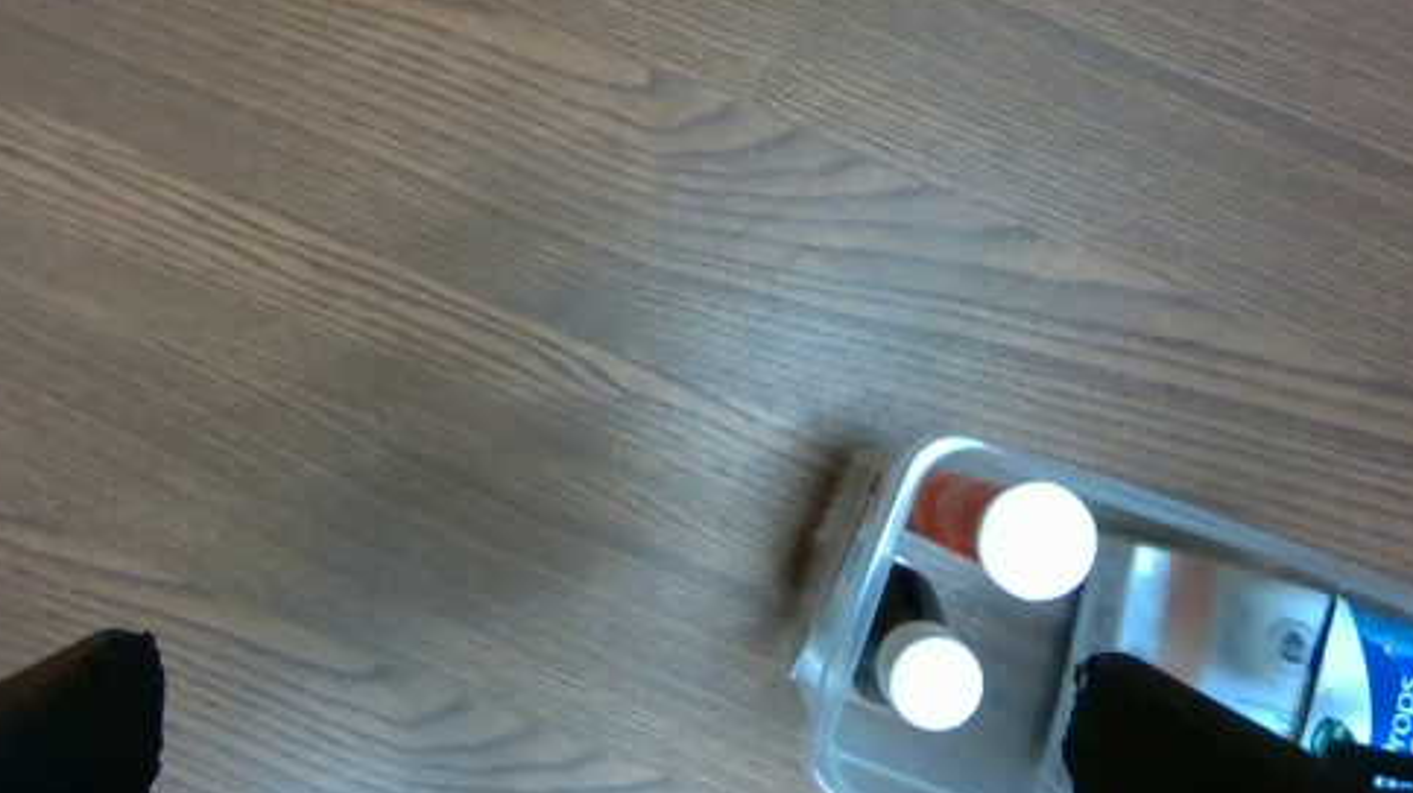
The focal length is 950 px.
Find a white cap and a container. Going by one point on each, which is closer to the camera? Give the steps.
White cap: at (1034, 525), depth: about 27.7 cm
Container: at (963, 785), depth: about 41.5 cm
Comparison: 27.7 < 41.5
Closer to the camera: white cap
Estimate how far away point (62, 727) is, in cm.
7.9
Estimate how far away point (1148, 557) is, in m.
0.393
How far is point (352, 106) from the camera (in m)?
0.415
